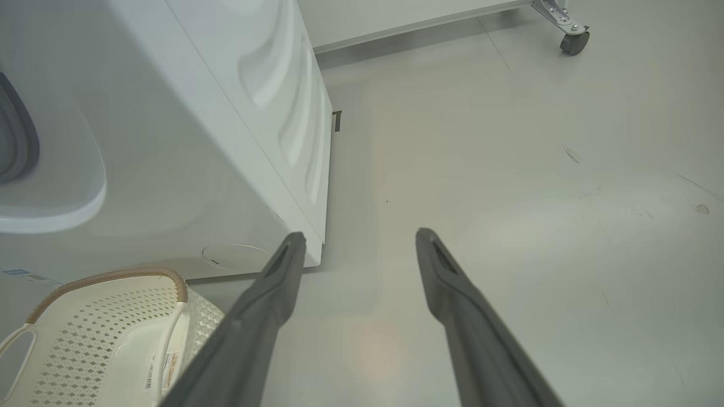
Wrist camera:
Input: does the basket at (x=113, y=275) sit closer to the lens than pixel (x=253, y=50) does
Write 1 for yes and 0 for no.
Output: 0
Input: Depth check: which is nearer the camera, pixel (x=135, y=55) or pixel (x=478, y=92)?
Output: pixel (x=135, y=55)
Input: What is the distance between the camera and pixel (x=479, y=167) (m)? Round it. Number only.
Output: 0.52
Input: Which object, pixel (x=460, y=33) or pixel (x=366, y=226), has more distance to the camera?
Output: pixel (x=460, y=33)
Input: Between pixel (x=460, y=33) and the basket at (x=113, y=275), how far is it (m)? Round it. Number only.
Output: 0.97
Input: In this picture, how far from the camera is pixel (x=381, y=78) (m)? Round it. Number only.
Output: 0.75
